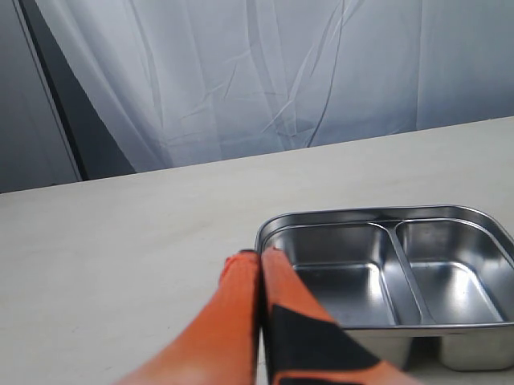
Looking at the image, is the steel lunch box at (377, 215) situated on the gripper's left or right? Answer: right
With 100 mm more along my pointing direction, would I still be short of the steel lunch box at (377, 215)? True or false? Answer: true
